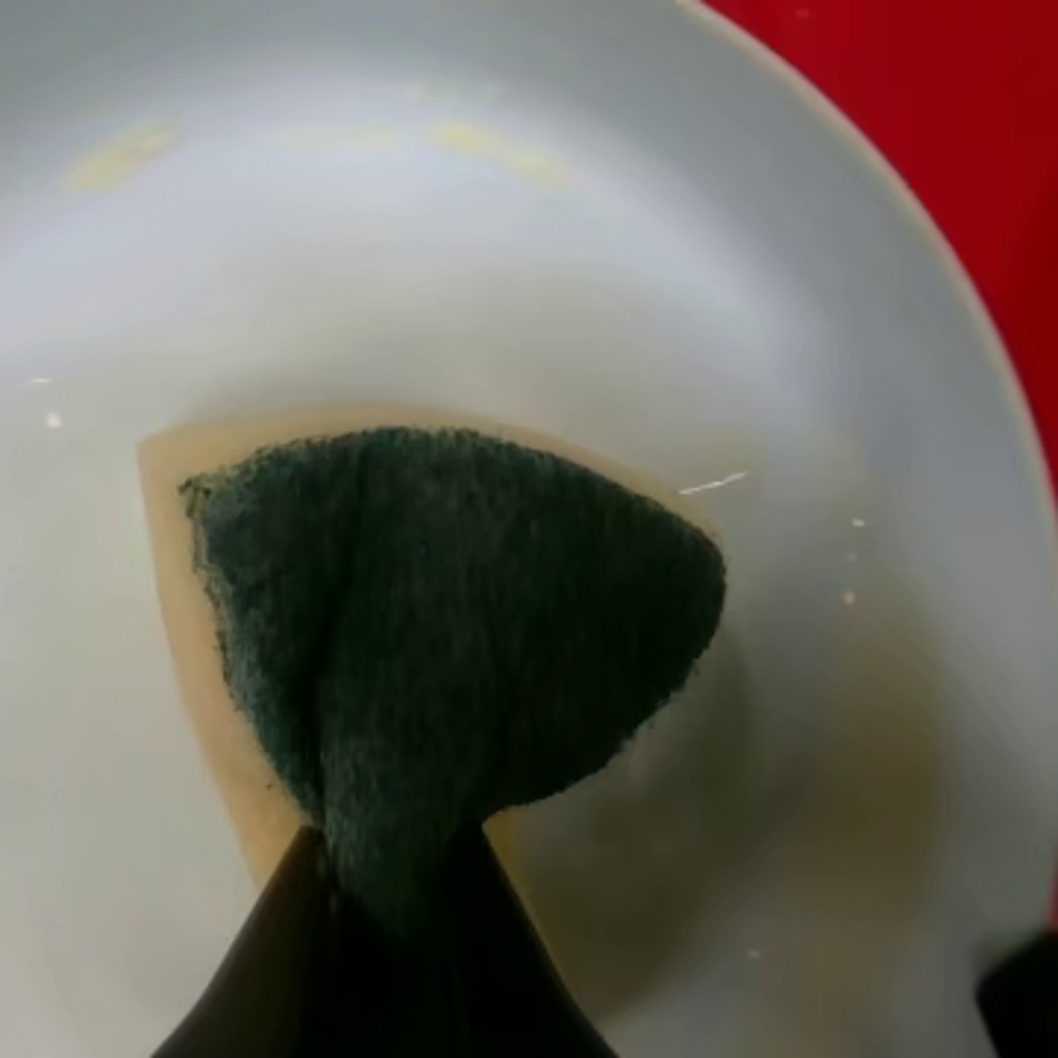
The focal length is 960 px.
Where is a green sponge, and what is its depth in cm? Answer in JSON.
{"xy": [468, 598], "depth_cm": 10.3}
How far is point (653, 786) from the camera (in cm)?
12.5
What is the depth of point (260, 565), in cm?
10.3
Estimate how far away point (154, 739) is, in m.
0.11
